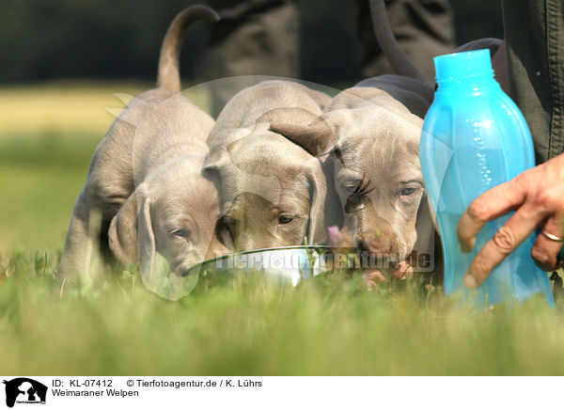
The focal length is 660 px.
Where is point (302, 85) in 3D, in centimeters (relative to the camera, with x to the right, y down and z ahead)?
(8, -50, 274)

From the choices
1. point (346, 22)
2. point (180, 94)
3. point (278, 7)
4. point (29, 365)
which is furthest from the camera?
point (346, 22)

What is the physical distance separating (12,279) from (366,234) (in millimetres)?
1136

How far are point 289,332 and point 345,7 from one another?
78.6 ft

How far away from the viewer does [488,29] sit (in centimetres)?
2088

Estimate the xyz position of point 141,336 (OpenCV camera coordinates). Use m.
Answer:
(-0.33, 0.31, 1.57)

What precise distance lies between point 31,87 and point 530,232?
2181 cm

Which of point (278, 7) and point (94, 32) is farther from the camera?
point (94, 32)

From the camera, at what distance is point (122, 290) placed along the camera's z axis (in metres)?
2.07

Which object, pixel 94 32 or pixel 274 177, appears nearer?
pixel 274 177

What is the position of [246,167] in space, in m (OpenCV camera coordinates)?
(-0.12, -0.12, 2.19)

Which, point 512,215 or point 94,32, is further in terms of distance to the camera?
point 94,32

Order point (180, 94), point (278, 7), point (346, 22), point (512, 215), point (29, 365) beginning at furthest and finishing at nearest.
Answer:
point (346, 22) > point (278, 7) > point (180, 94) > point (512, 215) > point (29, 365)

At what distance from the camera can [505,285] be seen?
185cm

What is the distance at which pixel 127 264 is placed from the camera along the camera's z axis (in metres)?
2.39

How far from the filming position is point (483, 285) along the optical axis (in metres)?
1.86

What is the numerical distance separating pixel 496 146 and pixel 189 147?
1.20 m

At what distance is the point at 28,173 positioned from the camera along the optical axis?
7949mm

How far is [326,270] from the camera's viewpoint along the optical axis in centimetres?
210

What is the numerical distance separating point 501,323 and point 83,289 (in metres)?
1.24

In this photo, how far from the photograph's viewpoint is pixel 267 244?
2152 millimetres

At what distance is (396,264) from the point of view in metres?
2.12

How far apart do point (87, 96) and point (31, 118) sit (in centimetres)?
526
